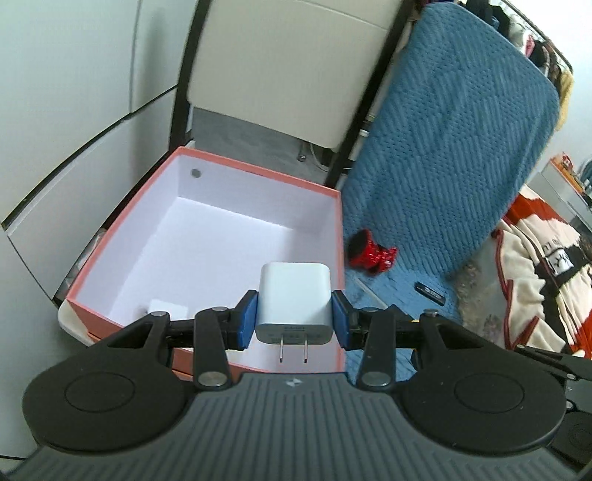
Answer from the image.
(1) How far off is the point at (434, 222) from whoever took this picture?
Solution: 0.519m
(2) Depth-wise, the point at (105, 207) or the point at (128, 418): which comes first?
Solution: the point at (128, 418)
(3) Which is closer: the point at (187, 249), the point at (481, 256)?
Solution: the point at (187, 249)
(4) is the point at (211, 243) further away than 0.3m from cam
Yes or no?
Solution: yes
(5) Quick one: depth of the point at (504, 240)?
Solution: 0.488m
